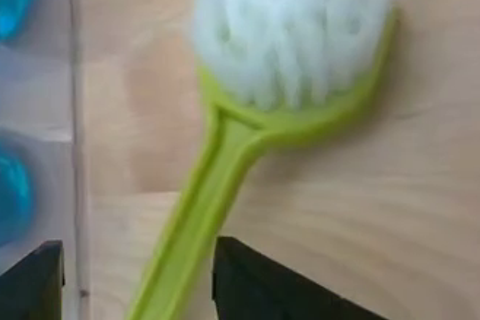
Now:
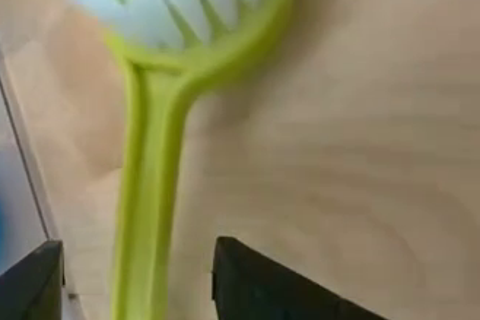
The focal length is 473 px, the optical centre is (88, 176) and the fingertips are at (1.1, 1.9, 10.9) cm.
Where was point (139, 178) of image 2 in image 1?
[190, 205]
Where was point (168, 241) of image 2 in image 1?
[202, 268]
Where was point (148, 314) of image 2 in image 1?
out of view
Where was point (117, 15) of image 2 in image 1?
[220, 63]
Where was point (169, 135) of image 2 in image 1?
[233, 178]
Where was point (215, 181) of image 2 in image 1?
[250, 226]
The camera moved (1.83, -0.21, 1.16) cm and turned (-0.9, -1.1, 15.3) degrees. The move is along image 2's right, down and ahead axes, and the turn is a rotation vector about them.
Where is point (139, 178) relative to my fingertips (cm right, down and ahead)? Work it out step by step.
Same point in image 1: (190, 205)
Lens distortion: small
Without the rotation = (190, 205) rotated by (0.9, 1.1, -15.3) degrees = (202, 168)
Shift in x = 202 - 139 = 63 px
Pixels from centre = 202 - 88 = 114 px
Depth = (focal length * move right - pixels from centre * move ahead) / shift = (473 * 1.83 - 114 * 1.16) / 63 = (865.59 - 132.24) / 63 = 733.35 / 63 = 11.6 cm
Right of the camera = (x - centre x) * depth / focal length = (139 - 88) * 11.6 / 473 = 1.3 cm
Down from the camera = (y - centre y) * depth / focal length = (178 - 176) * 11.6 / 473 = 0.0 cm
From the fingertips = (right, down, depth) - fingertips = (1.3, 0.0, 11.6) - (1.1, 1.9, 10.9) = (0.2, -1.9, 0.7) cm
Is that point where the fingertips would close? maybe
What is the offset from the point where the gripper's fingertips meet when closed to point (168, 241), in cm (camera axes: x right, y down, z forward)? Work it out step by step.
Same point in image 1: (202, 268)
Lens distortion: small
Without the rotation = (202, 268) rotated by (0.9, 1.1, -15.3) degrees = (231, 226)
Shift in x = 231 - 168 = 63 px
Pixels from centre = 231 - 88 = 143 px
Depth = (focal length * move right - pixels from centre * move ahead) / shift = (473 * 1.83 - 143 * 1.16) / 63 = (865.59 - 165.88) / 63 = 699.71 / 63 = 11.1 cm
Right of the camera = (x - centre x) * depth / focal length = (168 - 88) * 11.1 / 473 = 1.9 cm
Down from the camera = (y - centre y) * depth / focal length = (241 - 176) * 11.1 / 473 = 1.5 cm
From the fingertips = (right, down, depth) - fingertips = (1.9, 1.5, 11.1) - (1.1, 1.9, 10.9) = (0.8, -0.4, 0.2) cm
Is that point where the fingertips would close? yes
